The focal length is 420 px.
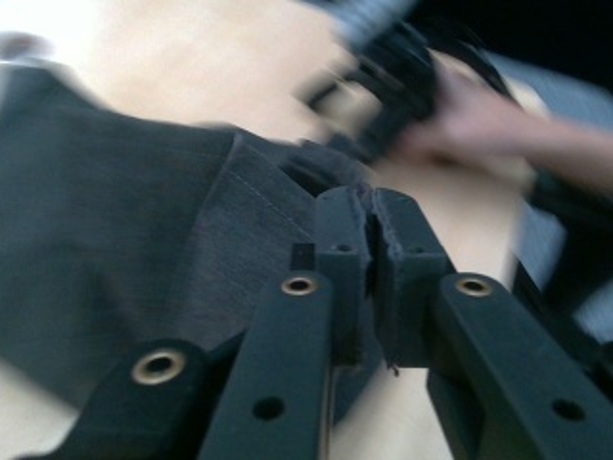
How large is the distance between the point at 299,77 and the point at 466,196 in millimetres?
215

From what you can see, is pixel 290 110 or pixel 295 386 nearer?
pixel 295 386

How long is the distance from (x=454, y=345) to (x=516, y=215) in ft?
1.105

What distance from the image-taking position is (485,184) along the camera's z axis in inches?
14.81

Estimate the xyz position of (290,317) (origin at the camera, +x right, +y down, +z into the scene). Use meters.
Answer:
(-0.003, 0.014, 0.069)

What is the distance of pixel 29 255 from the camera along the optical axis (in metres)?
0.292

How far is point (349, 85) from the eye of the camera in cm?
39.9

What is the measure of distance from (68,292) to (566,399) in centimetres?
30.1

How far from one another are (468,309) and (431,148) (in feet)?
1.024

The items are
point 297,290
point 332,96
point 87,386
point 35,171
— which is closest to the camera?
point 297,290

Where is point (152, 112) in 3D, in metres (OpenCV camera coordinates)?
(-0.144, -0.111, 0.400)

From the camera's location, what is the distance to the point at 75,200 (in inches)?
12.28

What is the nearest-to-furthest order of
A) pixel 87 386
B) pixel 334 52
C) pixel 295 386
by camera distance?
pixel 295 386 < pixel 87 386 < pixel 334 52

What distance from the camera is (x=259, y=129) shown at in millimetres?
399

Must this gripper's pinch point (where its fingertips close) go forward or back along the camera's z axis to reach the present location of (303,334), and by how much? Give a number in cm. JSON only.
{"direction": "back", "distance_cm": 4.6}

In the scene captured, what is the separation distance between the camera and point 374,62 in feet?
1.059

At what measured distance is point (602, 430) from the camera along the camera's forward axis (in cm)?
4.4

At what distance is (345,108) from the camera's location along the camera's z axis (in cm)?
42.5

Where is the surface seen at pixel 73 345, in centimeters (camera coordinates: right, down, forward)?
(-14.5, 7.2, 26.9)

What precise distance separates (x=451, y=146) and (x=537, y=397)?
324 millimetres

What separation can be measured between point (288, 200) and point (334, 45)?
0.859ft

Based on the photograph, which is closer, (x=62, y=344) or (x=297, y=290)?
(x=297, y=290)

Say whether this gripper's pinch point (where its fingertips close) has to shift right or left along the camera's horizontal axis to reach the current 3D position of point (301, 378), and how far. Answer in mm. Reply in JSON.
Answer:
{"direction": "left", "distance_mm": 18}

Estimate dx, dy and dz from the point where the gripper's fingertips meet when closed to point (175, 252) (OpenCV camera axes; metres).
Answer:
(-0.110, 0.014, 0.191)

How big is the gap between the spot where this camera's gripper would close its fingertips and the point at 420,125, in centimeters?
27.0

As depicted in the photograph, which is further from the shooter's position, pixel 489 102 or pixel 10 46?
pixel 10 46

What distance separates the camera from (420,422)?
0.849ft
